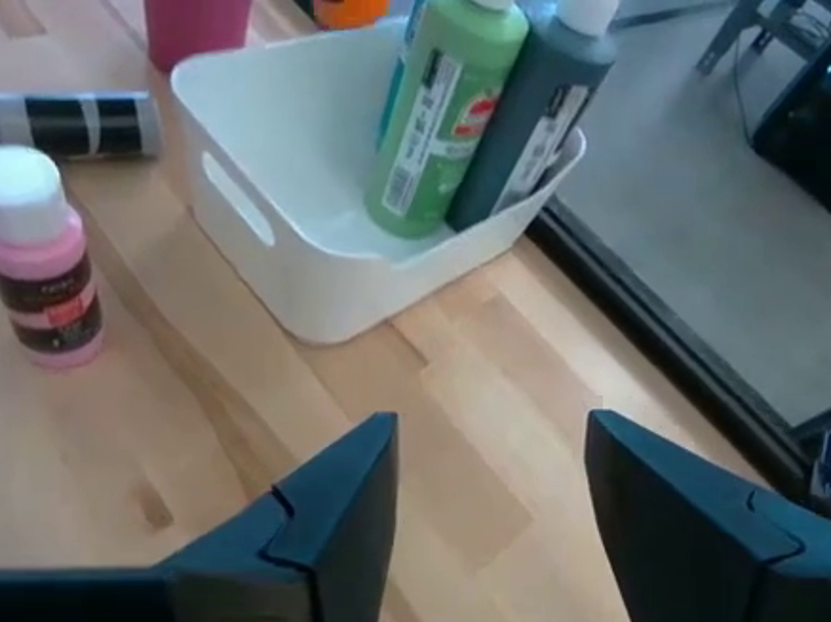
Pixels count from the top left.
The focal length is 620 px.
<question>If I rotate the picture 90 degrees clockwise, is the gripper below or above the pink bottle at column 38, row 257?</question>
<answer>Below.</answer>
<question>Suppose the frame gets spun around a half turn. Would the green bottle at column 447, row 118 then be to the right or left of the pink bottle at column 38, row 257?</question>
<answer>Left.</answer>
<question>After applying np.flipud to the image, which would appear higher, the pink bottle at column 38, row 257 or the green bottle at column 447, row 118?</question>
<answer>The pink bottle.</answer>
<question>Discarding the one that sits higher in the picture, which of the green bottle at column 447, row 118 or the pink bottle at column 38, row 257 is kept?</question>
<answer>The pink bottle.</answer>
